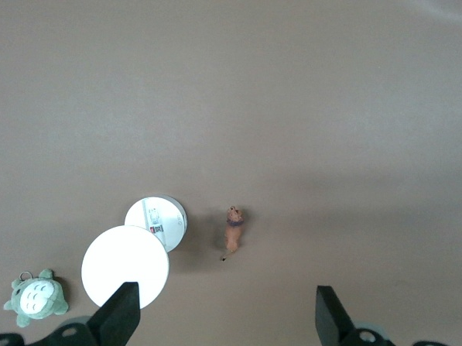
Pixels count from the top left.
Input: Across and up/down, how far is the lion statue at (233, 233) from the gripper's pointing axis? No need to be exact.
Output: 0.02 m to the left, 0.06 m down
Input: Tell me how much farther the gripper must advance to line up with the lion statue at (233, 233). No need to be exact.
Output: 0.41 m
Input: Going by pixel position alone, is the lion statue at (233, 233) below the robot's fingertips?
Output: no
